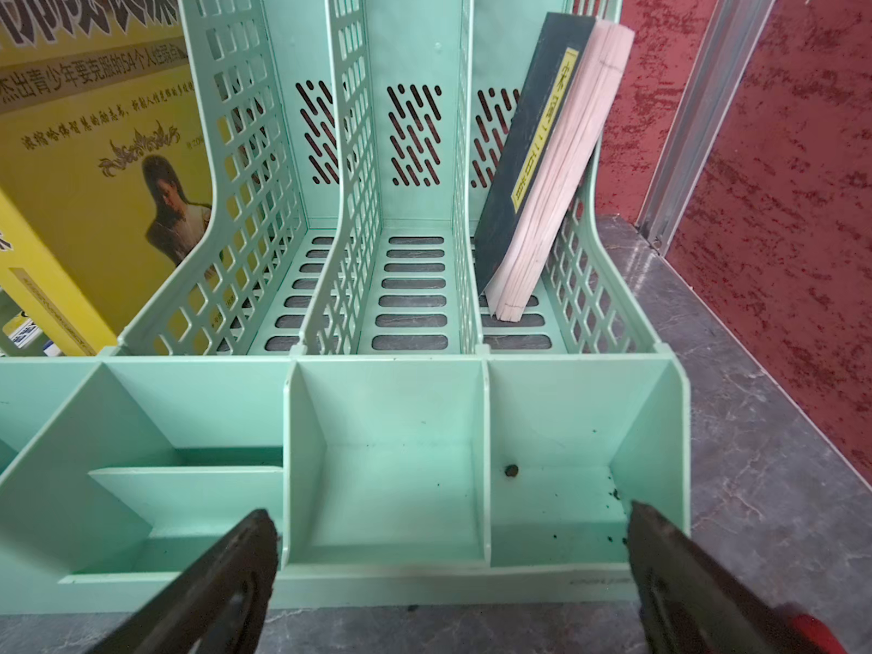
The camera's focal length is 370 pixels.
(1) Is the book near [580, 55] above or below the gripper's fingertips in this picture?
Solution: The book near [580, 55] appears above the gripper's fingertips in the picture.
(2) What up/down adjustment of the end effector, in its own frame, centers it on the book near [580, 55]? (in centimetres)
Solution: It's 12.0 cm up.
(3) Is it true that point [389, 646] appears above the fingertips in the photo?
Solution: No.
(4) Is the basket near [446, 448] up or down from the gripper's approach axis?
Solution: Go down.
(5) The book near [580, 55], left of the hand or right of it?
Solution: The book near [580, 55]? right.
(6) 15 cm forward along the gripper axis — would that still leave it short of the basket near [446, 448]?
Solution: No
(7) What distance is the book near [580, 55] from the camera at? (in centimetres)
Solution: I'd estimate 20.2 cm.
